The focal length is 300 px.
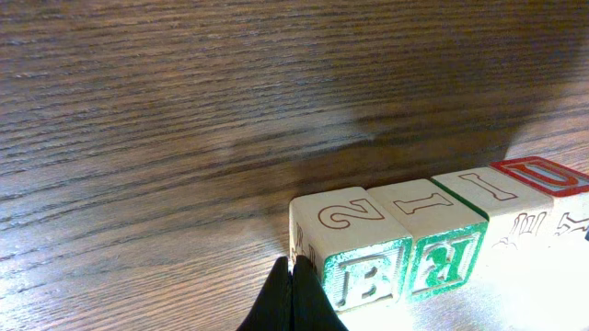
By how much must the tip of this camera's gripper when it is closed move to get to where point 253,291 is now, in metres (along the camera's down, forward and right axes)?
(0.016, 0.023, -0.016)

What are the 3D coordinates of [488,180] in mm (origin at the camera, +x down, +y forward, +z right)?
(6, 121, 79)

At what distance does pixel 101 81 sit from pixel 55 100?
0.01 metres

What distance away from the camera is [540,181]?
12.0cm

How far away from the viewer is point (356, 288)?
0.09 m

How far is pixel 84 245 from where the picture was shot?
0.09 metres

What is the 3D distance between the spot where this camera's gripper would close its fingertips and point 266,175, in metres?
0.03

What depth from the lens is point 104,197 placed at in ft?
0.27

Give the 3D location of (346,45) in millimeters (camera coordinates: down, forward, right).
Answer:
(-37, 91, 16)

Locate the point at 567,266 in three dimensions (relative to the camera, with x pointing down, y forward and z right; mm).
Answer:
(81, 240, 220)

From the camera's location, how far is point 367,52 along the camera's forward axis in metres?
0.10

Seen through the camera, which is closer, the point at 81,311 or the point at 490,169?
the point at 81,311

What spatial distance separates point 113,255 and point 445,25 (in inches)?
5.18

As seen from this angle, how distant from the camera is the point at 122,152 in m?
0.08

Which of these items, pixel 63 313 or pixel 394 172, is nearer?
pixel 63 313

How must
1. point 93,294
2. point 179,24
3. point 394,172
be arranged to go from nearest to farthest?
1. point 179,24
2. point 93,294
3. point 394,172

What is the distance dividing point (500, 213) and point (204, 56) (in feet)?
0.35

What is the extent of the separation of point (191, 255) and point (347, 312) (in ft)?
0.18

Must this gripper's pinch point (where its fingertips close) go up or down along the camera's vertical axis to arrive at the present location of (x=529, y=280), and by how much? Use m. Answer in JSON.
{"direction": "down", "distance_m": 0.053}

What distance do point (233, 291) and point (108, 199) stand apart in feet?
0.19

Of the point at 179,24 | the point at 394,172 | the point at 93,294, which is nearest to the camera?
the point at 179,24

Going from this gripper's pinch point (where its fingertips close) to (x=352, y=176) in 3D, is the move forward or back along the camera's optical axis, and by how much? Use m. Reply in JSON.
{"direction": "forward", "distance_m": 0.018}

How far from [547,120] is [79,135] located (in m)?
0.19

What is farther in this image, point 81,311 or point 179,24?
point 81,311

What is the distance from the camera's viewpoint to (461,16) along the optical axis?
10.2 cm

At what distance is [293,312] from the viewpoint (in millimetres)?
71

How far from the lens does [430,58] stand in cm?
10.5
